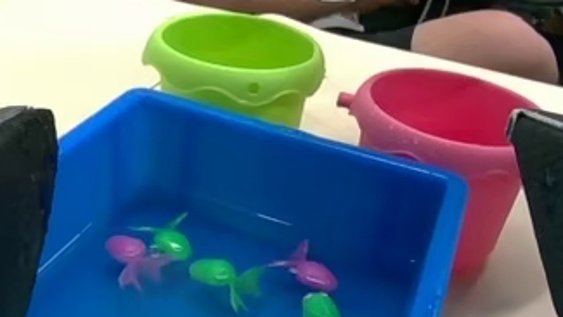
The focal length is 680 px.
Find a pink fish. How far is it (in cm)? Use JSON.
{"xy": [129, 252], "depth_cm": 34.6}
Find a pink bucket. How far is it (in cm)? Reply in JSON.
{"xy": [425, 115], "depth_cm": 41.1}
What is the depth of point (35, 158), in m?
0.090
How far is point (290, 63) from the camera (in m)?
0.439
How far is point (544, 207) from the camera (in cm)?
9.0
